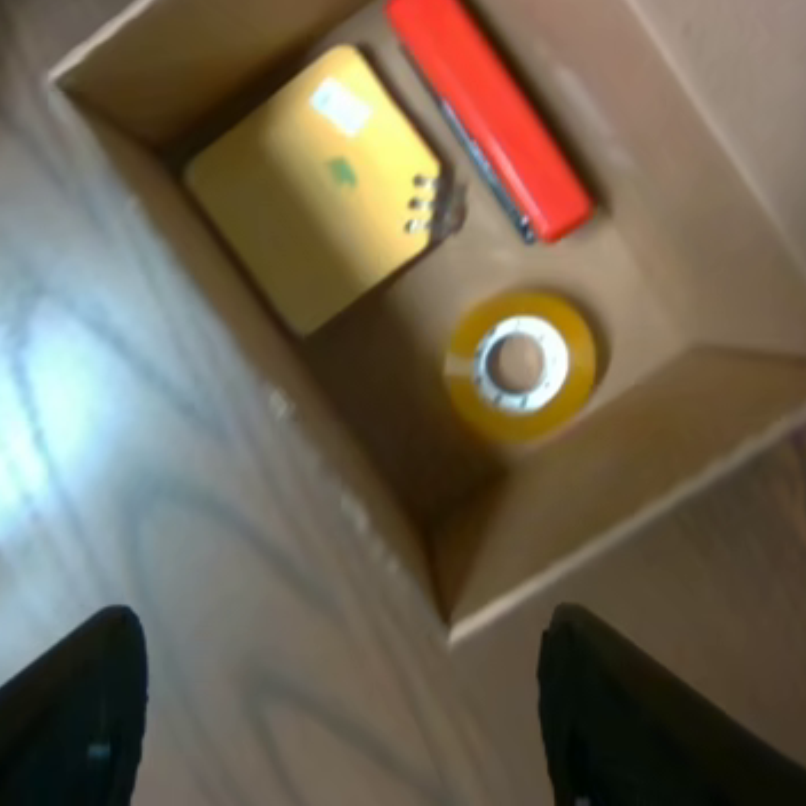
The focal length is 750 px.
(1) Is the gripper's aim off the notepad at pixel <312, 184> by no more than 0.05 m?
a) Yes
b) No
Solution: a
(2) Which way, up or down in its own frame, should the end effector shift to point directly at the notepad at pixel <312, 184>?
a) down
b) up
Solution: b
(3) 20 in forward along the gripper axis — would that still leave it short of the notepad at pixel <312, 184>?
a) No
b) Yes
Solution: a
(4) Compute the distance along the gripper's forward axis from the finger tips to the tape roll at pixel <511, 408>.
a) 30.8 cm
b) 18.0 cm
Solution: b
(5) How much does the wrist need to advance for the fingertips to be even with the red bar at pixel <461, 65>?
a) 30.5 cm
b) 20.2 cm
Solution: b
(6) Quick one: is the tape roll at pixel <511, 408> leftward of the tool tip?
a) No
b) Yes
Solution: a
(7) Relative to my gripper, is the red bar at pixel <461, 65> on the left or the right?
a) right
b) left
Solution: a
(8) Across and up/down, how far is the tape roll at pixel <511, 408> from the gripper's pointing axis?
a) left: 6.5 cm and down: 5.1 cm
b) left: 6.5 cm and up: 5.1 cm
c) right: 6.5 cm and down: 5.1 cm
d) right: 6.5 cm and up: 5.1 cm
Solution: c
